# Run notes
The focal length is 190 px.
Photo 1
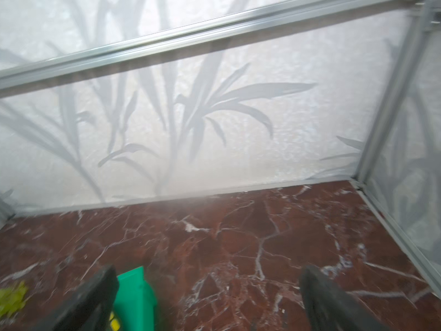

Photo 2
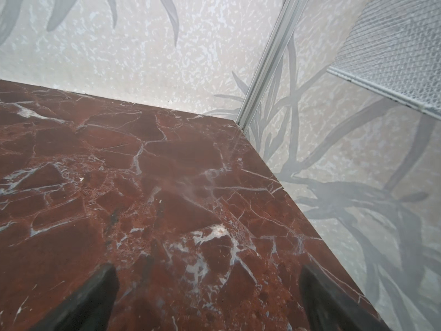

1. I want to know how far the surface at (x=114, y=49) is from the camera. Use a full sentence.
Looking through the camera, the surface at (x=114, y=49) is about 14.9 inches away.
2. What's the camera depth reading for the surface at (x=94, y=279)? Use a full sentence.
The estimated depth of the surface at (x=94, y=279) from the camera is 3.0 inches.
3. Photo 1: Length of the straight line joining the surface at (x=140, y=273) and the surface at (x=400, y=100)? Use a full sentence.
The real-world distance between the surface at (x=140, y=273) and the surface at (x=400, y=100) is approximately 24.1 inches.
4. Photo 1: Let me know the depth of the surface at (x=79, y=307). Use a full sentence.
The surface at (x=79, y=307) lies at roughly 2.5 inches from the camera.
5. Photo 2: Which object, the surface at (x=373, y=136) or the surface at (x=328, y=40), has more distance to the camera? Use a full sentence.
Comparing the surface at (x=373, y=136) with the surface at (x=328, y=40), the object at greater depth is the surface at (x=328, y=40).
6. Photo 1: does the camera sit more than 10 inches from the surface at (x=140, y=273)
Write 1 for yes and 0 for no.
1
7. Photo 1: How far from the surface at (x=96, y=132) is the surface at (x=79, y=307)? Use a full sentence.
The surface at (x=79, y=307) and the surface at (x=96, y=132) sit about 20.4 inches from each other.
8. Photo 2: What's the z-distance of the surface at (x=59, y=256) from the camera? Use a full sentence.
Seen from the camera, the surface at (x=59, y=256) lies at a depth of 6.3 inches.
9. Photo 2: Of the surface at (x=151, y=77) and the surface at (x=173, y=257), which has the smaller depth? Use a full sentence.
Out of the surface at (x=151, y=77) and the surface at (x=173, y=257), closest to the camera is the surface at (x=173, y=257).
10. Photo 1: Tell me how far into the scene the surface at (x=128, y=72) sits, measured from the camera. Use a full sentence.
Along the camera's viewing axis, the surface at (x=128, y=72) is 15.6 inches out.
